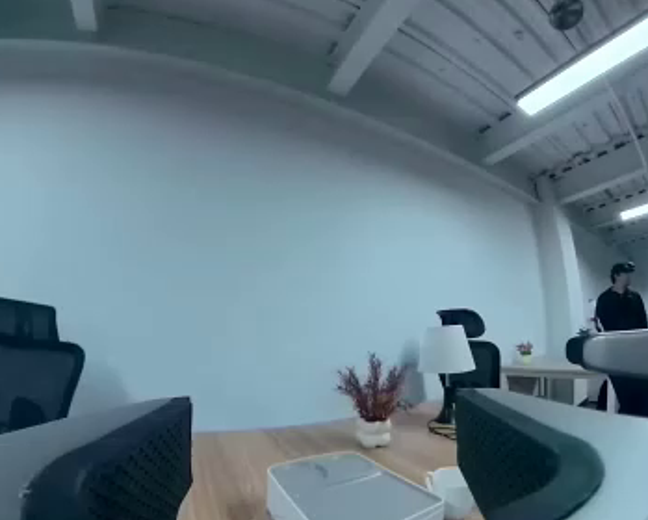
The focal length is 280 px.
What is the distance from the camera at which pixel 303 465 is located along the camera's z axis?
0.467 m

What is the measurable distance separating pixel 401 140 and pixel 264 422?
2119 mm

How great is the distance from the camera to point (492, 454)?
0.209 ft

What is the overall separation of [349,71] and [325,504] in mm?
1964

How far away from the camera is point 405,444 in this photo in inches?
29.02

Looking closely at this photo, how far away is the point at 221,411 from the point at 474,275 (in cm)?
205.6

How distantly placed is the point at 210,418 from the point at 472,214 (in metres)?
2.452

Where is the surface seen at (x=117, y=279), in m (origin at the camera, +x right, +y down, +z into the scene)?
(-0.961, 0.098, 1.131)

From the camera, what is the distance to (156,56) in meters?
1.260

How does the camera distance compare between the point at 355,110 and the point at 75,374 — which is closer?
the point at 75,374

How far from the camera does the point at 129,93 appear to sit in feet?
4.101

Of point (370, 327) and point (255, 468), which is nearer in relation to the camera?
point (255, 468)

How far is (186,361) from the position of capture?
3.952 feet

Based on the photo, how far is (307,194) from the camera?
162.8 centimetres

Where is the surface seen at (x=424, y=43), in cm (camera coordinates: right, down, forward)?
(67.9, -145.0, 152.8)

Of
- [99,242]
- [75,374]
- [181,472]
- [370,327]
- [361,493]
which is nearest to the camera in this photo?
[181,472]

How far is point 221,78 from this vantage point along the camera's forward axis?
1477mm

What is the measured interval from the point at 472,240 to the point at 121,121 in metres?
2.642

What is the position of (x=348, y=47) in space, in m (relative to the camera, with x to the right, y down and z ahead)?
(0.150, -1.294, 1.443)

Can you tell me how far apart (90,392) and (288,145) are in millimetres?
1691

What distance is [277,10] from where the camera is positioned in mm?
1351

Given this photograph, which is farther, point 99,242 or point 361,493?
point 99,242

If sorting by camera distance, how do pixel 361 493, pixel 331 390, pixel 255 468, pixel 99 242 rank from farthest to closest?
pixel 331 390
pixel 99 242
pixel 255 468
pixel 361 493
